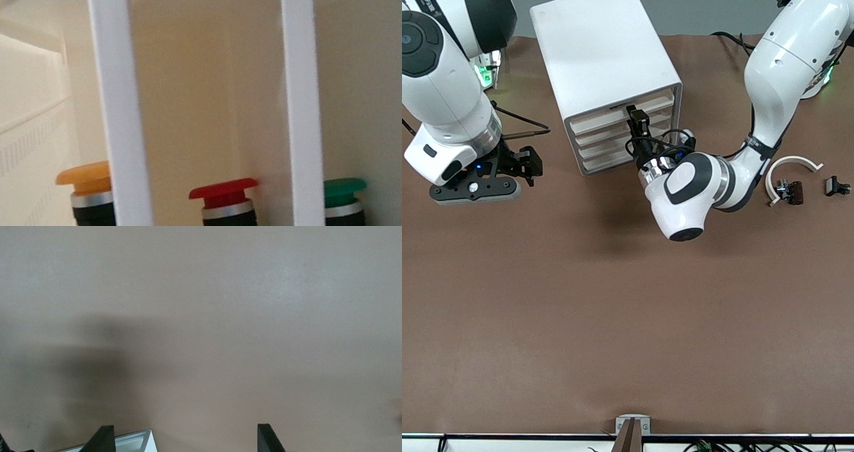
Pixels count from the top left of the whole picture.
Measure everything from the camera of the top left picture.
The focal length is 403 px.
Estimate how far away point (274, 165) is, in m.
0.180
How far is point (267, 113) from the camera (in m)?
0.183
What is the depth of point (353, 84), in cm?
23.5
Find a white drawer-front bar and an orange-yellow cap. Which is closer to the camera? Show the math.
White drawer-front bar: pixel (122, 128), depth: about 12.9 cm
Orange-yellow cap: pixel (86, 177), depth: about 19.0 cm
Depths: 12.9 < 19.0
Answer: white drawer-front bar
